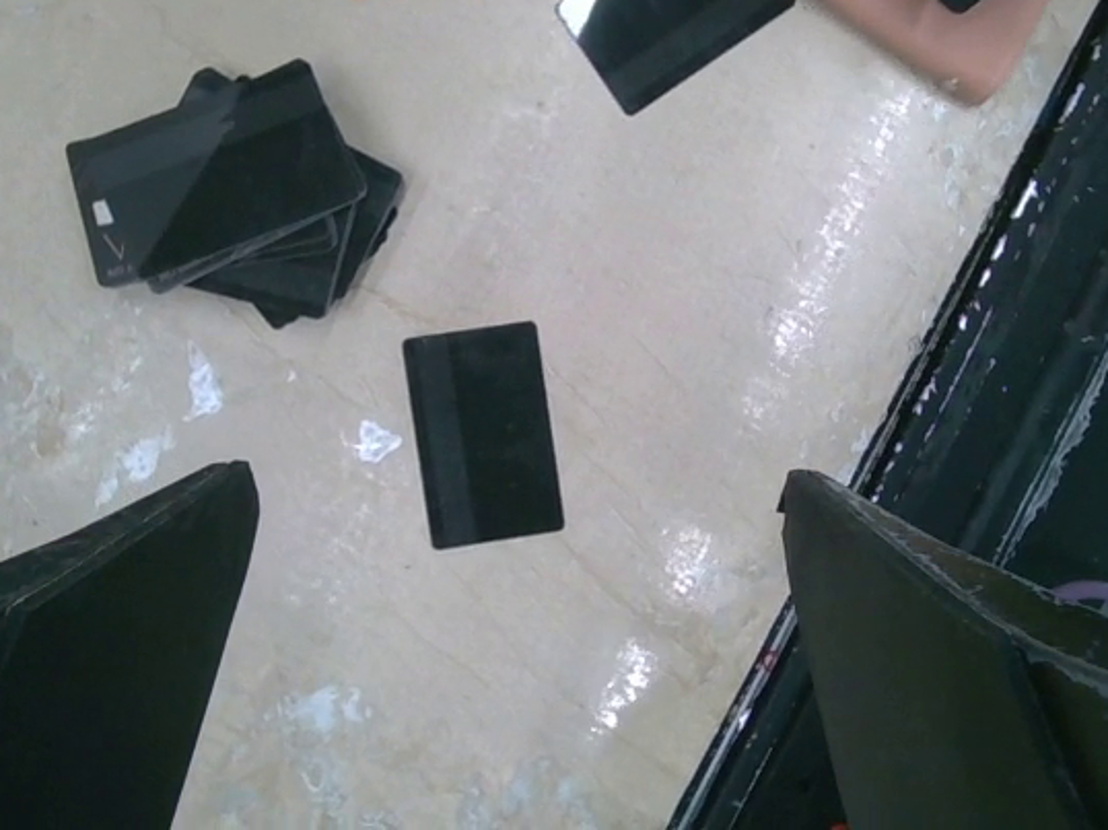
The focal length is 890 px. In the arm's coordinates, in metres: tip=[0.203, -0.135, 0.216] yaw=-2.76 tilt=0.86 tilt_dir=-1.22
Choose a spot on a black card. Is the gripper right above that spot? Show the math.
Black card: at (478, 388)
Spot straight below the gripper: (514, 411)
Error right in the picture: about -0.015 m
Error up in the picture: about 0.009 m
Picture right, in the arm's axes = (cos(yaw), sin(yaw)) = (cos(-2.76), sin(-2.76)) = (-0.928, -0.372)
Picture up, in the arm's axes = (-sin(yaw), cos(yaw)) = (0.372, -0.928)
Move = error right * picture right + error up * picture up = -0.015 * (-0.928, -0.372) + 0.009 * (0.372, -0.928) = (0.017, -0.003) m
Goal = tip + move = (0.203, -0.135) + (0.017, -0.003) = (0.220, -0.138) m
Distance to move = sqrt(0.017^2 + (-0.003)^2) = 0.017 m
Lined up (within 0.02 m)? 0.017 < 0.02, so yes
